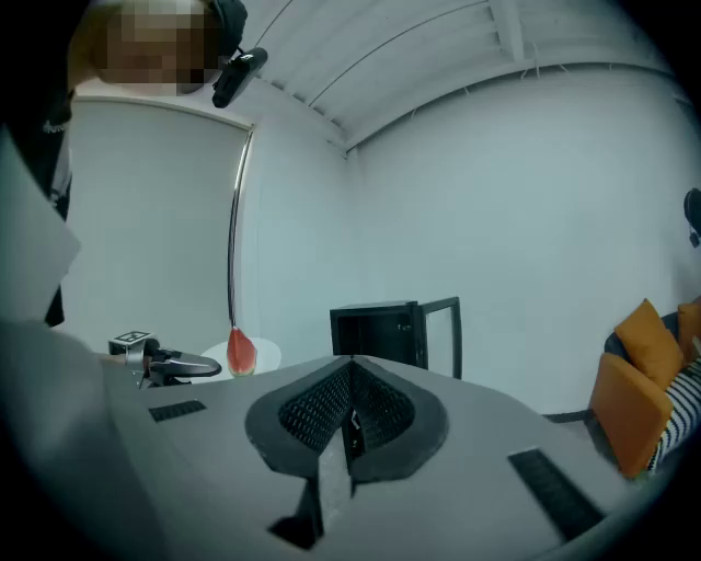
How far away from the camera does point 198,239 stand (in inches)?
19.50

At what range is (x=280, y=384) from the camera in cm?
7.0
